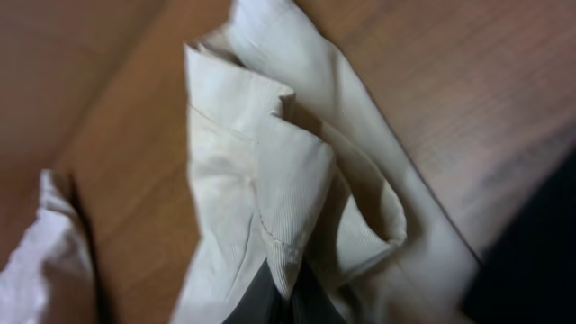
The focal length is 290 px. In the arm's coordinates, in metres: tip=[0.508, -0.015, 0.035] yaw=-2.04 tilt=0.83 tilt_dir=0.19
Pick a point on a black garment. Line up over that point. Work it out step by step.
Black garment: at (523, 292)
Going straight down, the gripper lands at: (338, 255)
Offset right in the picture ≈ 0.064 m
Offset up in the picture ≈ -0.006 m
Picture right, in the arm's axes = (cos(yaw), sin(yaw)) = (cos(-2.04), sin(-2.04)) = (-0.452, -0.892)
Picture up, in the arm's axes = (-sin(yaw), cos(yaw)) = (0.892, -0.452)
Move = offset right · picture right + offset up · picture up = 0.064 · (-0.452, -0.892) + (-0.006) · (0.892, -0.452) = (-0.034, -0.054) m
Target = tip + move = (0.508, -0.015) + (-0.034, -0.054) = (0.474, -0.069) m
Length of the move = √((-0.034)² + (-0.054)²) = 0.064 m
Already lined up (within 0.02 m)? 0.064 ≥ 0.02, so no
